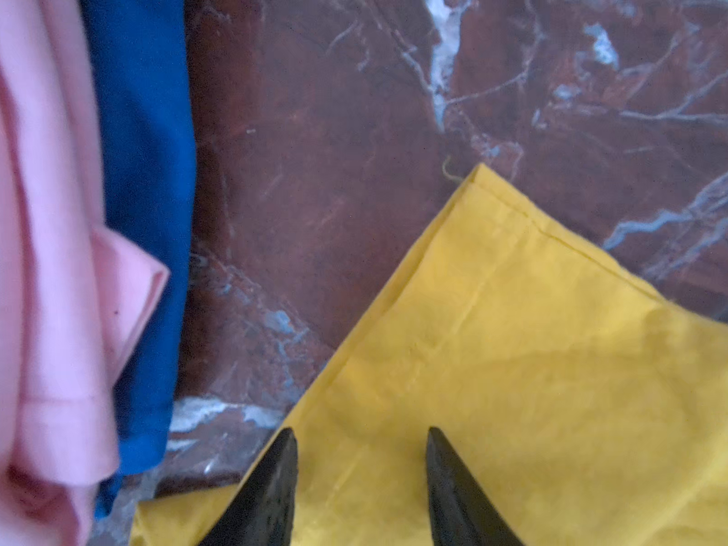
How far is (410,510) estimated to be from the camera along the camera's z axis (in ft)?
0.333

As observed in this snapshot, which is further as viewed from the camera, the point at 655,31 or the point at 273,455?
the point at 655,31

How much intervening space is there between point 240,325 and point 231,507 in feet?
0.181

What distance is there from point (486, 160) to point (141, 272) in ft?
0.359

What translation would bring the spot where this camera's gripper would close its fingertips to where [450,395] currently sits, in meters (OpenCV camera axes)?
(0.031, -0.013, 0.008)

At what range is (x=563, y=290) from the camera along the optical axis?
99 mm

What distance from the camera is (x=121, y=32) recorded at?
0.082 m

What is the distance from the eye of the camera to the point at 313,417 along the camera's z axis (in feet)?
0.347

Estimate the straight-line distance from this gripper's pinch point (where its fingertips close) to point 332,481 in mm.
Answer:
20

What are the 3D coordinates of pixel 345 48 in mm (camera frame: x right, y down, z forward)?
(-7, -73, 106)

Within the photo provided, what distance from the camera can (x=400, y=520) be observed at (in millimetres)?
102

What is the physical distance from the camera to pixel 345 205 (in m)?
0.107

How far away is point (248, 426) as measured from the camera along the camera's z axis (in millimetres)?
109

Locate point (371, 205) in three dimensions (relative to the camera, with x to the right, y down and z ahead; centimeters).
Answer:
(0.2, -2.2, 10.6)

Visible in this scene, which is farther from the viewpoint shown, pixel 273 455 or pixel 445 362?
pixel 445 362

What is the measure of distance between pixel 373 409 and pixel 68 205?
9.9 centimetres

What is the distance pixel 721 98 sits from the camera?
0.329 ft

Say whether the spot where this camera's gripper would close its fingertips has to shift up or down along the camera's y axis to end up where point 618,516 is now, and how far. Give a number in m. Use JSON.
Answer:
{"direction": "down", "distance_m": 0.020}

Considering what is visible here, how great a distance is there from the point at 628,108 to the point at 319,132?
103 millimetres

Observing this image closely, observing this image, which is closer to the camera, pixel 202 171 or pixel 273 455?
pixel 273 455

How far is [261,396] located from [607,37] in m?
0.163

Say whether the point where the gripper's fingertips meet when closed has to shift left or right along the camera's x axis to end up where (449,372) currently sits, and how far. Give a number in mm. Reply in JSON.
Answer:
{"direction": "right", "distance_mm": 31}

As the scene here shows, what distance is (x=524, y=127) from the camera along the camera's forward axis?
10.3 cm

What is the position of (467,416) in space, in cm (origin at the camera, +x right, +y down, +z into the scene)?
(3.4, 4.4, 10.1)
